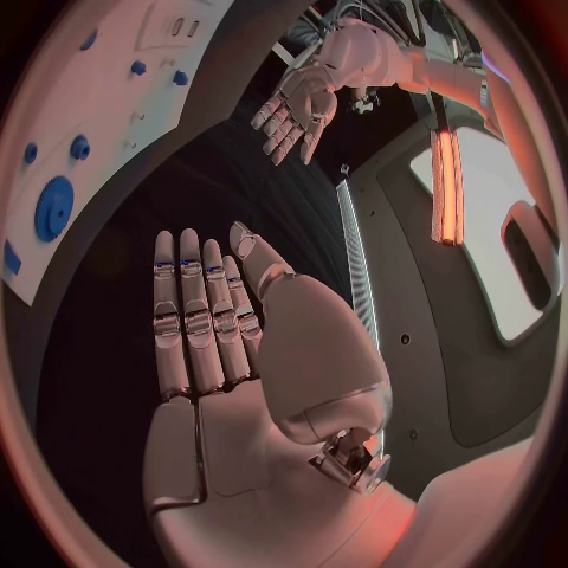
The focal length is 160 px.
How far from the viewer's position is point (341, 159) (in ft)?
7.608

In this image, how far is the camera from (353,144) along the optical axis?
2.105 m

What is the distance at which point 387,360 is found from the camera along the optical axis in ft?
3.606

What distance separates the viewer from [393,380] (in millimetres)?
998

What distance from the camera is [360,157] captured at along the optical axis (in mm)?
2218

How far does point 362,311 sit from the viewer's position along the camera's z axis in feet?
4.402

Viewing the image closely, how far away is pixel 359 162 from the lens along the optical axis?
227.9 centimetres
